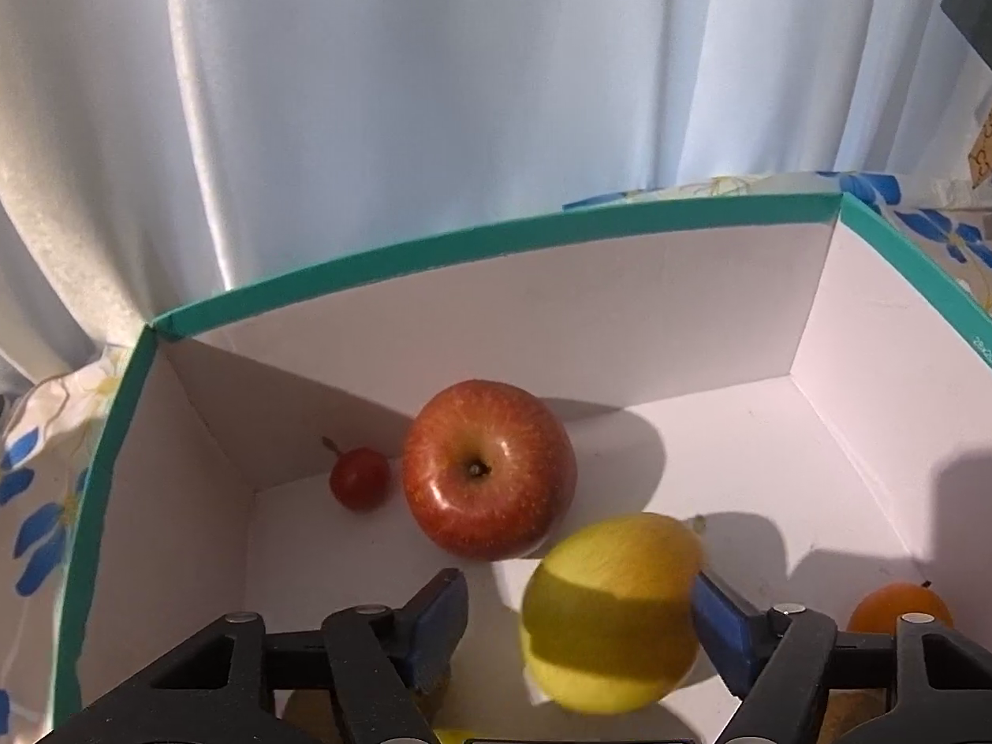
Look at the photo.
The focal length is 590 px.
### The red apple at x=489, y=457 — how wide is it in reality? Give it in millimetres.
63 millimetres

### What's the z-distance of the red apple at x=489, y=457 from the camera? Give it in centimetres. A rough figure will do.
20 centimetres

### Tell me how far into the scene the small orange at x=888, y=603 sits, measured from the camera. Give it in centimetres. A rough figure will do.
18 centimetres

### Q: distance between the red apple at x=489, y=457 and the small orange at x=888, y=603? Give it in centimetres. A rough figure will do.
15 centimetres

